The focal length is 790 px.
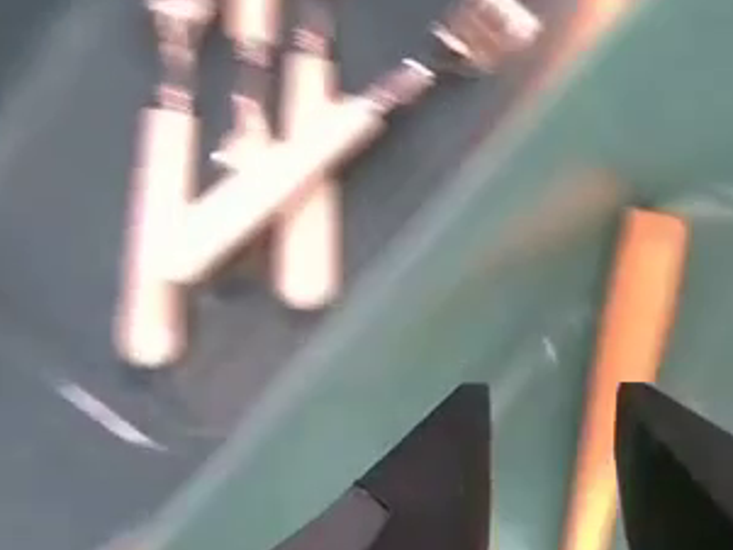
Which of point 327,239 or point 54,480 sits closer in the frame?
point 54,480

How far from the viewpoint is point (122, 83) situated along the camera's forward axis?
297 millimetres

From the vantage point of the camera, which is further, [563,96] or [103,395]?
[103,395]

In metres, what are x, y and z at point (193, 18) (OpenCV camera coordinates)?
(-0.058, -0.088, 0.286)

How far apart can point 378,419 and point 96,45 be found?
188 millimetres

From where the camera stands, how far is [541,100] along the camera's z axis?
0.470 ft

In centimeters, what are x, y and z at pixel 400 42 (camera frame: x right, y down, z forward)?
(1.3, -8.0, 27.8)

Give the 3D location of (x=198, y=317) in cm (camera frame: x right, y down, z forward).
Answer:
(-5.5, 1.4, 27.7)

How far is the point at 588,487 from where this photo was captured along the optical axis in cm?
23.3

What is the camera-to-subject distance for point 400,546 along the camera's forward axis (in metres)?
0.064

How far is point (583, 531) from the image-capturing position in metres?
0.231

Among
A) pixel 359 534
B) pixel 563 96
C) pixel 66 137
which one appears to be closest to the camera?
pixel 359 534

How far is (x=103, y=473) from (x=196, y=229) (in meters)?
0.082

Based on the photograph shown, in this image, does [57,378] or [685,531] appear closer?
[685,531]

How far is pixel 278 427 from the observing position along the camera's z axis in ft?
0.489

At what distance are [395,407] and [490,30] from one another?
137 mm

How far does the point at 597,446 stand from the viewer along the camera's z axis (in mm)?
233

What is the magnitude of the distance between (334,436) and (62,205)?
0.165 m

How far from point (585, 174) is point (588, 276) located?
0.208ft

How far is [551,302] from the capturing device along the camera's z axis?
0.237 meters

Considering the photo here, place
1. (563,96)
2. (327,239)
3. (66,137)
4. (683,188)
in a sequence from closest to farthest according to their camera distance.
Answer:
(563,96), (683,188), (327,239), (66,137)

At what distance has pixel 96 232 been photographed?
0.290m

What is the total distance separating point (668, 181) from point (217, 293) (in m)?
0.151
